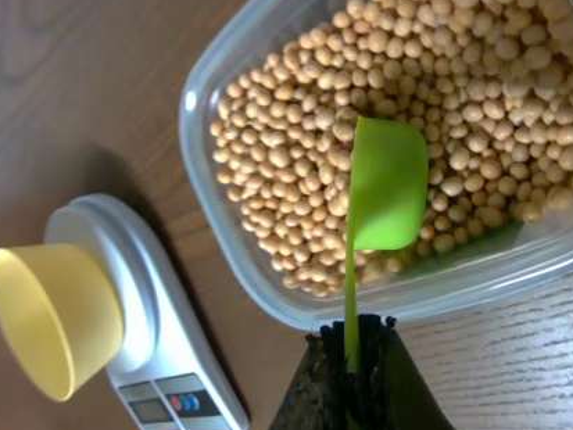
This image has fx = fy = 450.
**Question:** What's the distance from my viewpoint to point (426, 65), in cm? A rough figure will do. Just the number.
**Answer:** 15

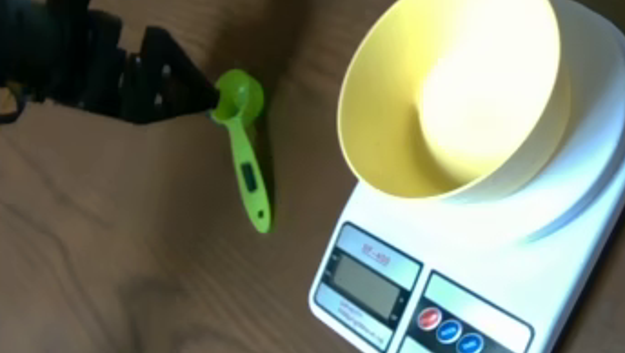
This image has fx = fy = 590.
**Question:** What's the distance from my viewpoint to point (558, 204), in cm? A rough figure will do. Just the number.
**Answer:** 26

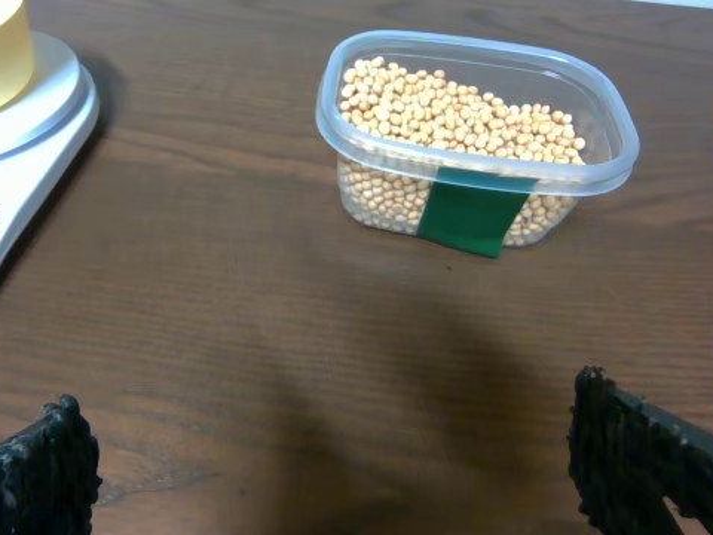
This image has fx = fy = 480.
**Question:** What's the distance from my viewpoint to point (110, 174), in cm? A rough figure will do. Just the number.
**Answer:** 29

